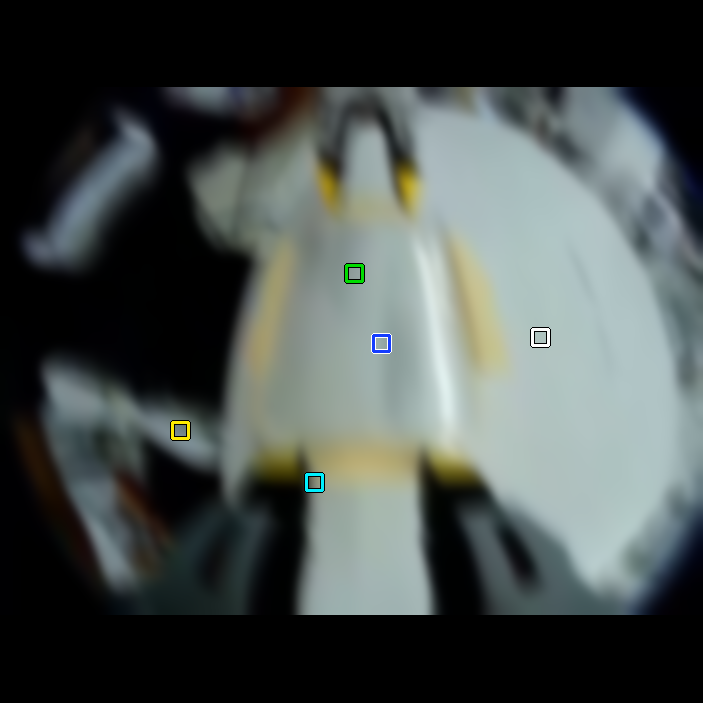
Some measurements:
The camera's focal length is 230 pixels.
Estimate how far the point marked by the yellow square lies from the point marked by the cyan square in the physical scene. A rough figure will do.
29 centimetres

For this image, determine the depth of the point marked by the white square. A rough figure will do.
24 centimetres

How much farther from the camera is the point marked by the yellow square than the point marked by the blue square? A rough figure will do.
8 centimetres

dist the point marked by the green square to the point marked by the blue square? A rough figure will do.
8 centimetres

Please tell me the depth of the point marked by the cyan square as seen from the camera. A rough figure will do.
21 centimetres

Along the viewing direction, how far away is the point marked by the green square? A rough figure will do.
24 centimetres

